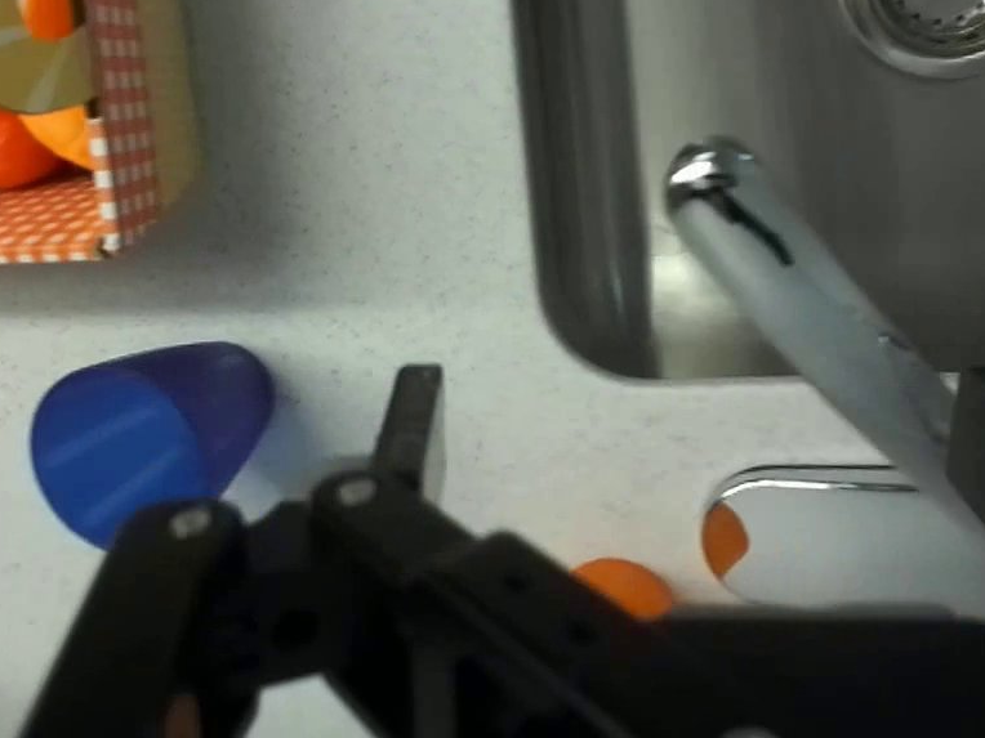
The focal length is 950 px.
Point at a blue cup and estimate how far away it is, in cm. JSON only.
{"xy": [148, 424], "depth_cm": 42.4}
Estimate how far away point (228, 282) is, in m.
0.422
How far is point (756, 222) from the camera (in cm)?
22.1
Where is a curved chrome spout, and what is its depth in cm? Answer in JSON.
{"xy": [749, 237], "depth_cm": 22.1}
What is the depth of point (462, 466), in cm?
41.4
